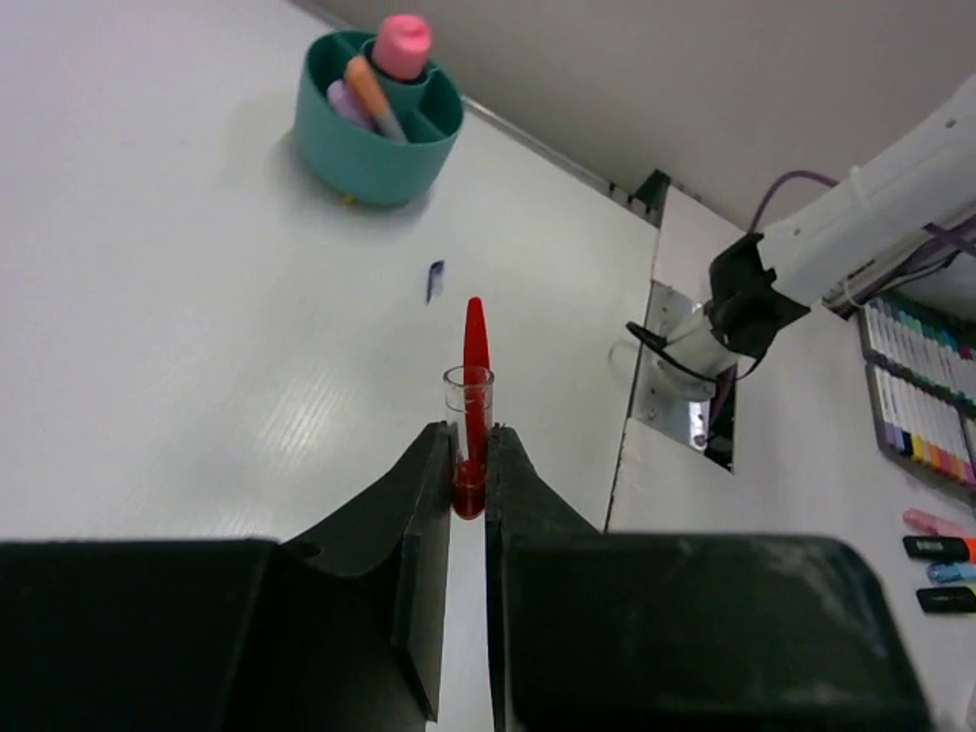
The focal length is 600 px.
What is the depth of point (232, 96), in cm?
58.0
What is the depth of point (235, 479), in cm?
41.1
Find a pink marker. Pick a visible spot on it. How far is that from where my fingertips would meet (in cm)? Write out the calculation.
Where the fingertips would meet: pixel (466, 441), depth ≈ 14.9 cm
Pink marker: pixel (401, 49), depth ≈ 48.3 cm
Ahead = object depth - fingertip depth = 48.3 - 14.9 = 33.4 cm
Right of the fingertips ≈ -6.8 cm
Down from the fingertips ≈ -27.6 cm
Total distance = sqrt(ahead^2 + right^2 + down^2) = sqrt(33.4^2 + (-6.8)^2 + (-27.6)^2) = 43.9 cm
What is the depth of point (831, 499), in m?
0.652
